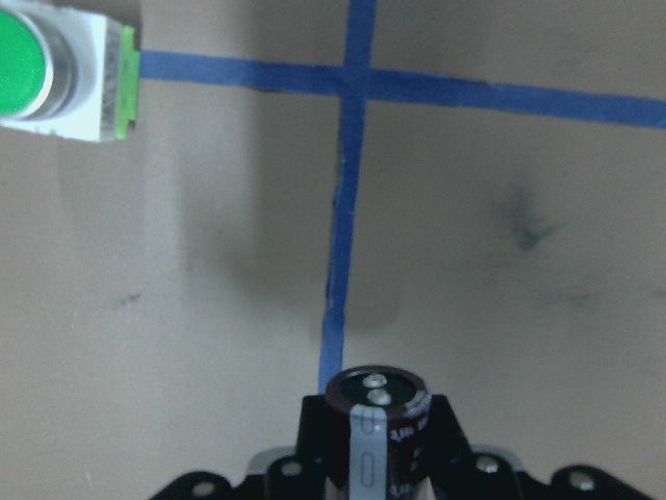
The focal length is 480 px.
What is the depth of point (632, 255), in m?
0.201
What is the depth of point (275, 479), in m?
0.109
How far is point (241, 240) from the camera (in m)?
0.187
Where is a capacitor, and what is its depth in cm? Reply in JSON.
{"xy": [378, 405], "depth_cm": 12.4}
